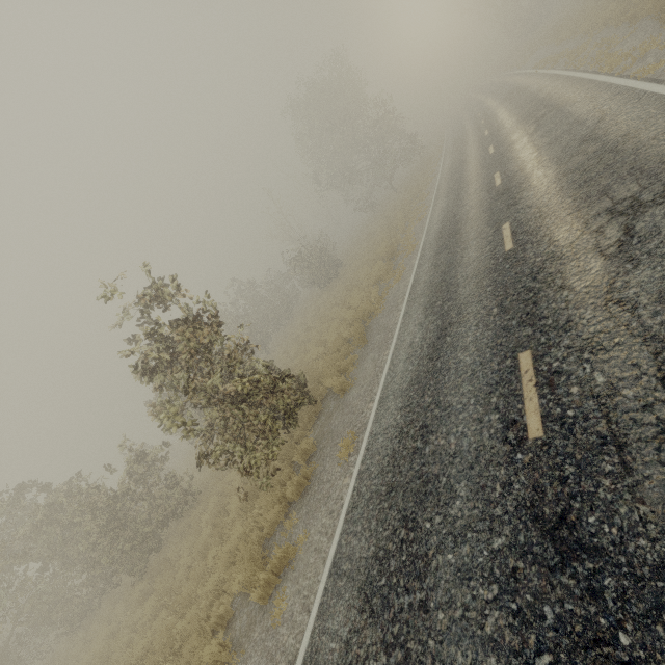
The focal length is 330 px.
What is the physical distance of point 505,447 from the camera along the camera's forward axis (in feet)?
13.5

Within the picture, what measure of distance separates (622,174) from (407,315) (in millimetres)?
5458

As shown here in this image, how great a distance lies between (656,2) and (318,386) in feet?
52.1

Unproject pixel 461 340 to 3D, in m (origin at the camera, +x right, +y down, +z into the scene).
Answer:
(2.54, 0.15, 6.52)

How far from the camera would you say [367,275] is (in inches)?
671

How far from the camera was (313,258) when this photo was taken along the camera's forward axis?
27484 mm

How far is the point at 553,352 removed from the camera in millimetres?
4516

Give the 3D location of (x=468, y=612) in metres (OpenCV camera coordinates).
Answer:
(1.31, 2.71, 3.21)

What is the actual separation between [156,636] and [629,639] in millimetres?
9886

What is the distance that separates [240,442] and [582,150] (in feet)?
35.1

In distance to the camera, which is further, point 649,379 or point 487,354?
point 487,354

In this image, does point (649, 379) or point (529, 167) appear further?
point (529, 167)

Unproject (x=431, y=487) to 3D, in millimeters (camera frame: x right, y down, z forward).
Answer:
(1381, 2163, 4629)

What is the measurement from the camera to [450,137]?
106 feet

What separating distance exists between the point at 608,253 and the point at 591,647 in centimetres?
488

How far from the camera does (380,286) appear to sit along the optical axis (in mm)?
15602

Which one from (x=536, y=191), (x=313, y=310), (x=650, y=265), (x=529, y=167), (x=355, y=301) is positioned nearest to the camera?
(x=650, y=265)

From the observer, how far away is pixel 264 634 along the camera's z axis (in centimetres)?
573

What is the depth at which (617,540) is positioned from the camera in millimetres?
2703

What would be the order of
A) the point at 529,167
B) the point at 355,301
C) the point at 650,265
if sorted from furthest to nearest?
the point at 355,301 > the point at 529,167 > the point at 650,265

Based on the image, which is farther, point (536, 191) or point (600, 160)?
point (536, 191)
